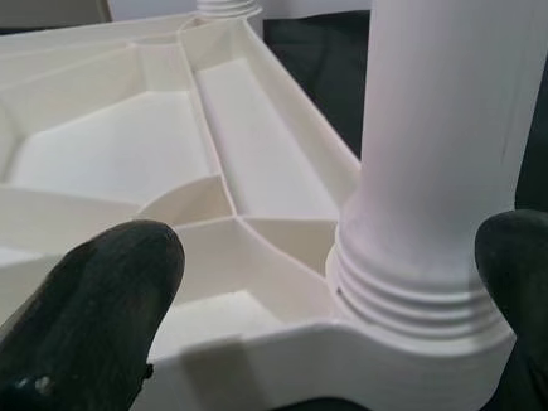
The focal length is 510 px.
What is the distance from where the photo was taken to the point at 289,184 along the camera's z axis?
233 mm

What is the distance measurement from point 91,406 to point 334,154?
0.16m

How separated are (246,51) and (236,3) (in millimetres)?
52

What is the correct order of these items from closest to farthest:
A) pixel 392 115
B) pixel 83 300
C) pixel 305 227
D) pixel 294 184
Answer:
pixel 83 300 < pixel 392 115 < pixel 305 227 < pixel 294 184

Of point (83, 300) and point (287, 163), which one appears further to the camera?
point (287, 163)

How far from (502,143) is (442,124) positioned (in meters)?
0.01

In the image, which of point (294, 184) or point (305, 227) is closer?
point (305, 227)

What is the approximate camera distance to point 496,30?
3.65 inches

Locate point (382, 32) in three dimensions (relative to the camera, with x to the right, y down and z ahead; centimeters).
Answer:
(2.2, -3.6, 10.2)

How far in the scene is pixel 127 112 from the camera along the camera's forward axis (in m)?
0.32

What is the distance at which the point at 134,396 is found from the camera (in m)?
0.08

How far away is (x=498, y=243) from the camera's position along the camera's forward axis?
0.09 m

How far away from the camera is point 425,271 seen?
11.7cm

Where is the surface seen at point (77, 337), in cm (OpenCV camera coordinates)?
(-2.5, 1.7, 6.7)

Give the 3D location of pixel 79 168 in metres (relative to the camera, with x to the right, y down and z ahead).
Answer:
(-0.100, -0.019, 0.262)

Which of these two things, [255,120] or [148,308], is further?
[255,120]

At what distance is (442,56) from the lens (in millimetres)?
96

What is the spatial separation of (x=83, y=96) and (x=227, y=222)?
21.1 cm

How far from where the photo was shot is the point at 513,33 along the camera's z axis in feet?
0.31

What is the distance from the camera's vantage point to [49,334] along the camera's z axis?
0.07m

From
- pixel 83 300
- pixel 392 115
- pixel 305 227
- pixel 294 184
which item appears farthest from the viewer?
pixel 294 184

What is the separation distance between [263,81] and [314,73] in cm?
4.5
